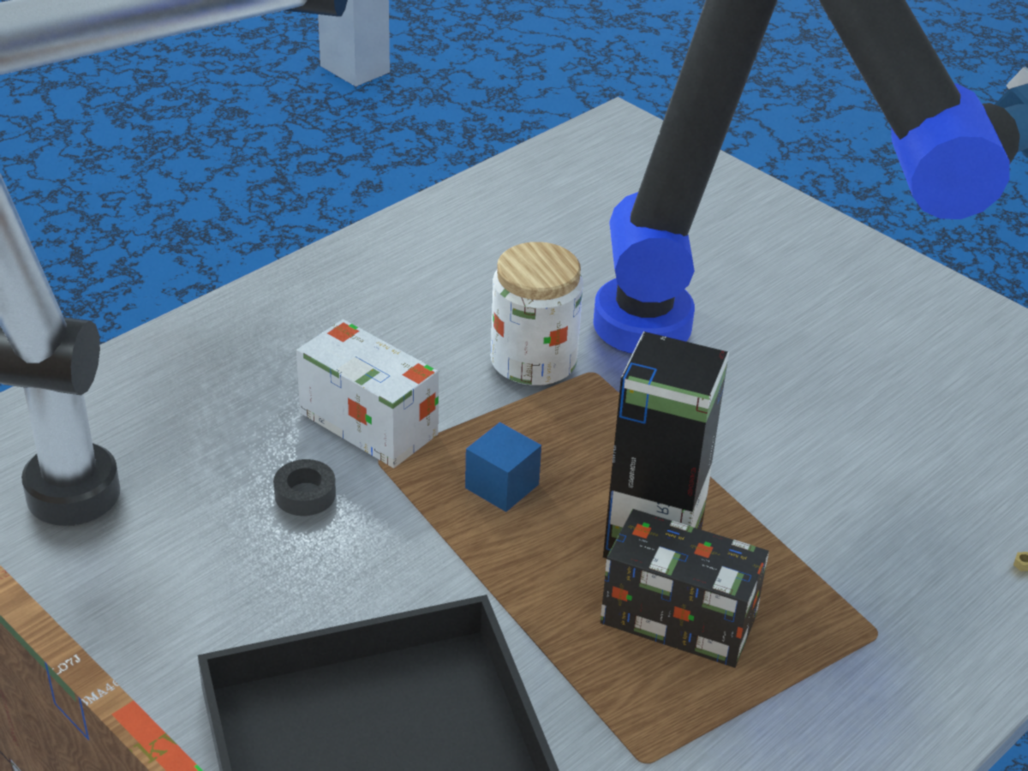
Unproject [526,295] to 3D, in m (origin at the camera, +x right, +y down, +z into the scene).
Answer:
(0.012, -0.087, 1.551)

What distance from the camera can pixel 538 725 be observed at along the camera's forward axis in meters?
1.24

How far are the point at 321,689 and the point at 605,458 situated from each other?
380 mm

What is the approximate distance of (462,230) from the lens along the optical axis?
6.030ft

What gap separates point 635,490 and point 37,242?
7.488ft

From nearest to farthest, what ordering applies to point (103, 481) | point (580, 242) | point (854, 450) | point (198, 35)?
point (103, 481) → point (854, 450) → point (580, 242) → point (198, 35)

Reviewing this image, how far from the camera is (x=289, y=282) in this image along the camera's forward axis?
1.75 m

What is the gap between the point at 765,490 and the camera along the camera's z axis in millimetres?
1520

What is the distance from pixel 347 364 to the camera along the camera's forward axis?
59.51 inches

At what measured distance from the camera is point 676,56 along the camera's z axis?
4070mm

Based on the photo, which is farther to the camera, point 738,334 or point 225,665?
point 738,334

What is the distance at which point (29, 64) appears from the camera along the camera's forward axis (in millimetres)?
1150

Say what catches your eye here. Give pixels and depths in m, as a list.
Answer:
- block [503, 466]: 1.456 m

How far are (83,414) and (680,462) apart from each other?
1.711 feet

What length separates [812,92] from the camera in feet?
12.96

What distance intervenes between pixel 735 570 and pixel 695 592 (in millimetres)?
39

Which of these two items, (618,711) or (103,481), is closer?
(618,711)

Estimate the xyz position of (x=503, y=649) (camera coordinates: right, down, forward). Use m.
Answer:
(-0.009, 0.214, 1.302)
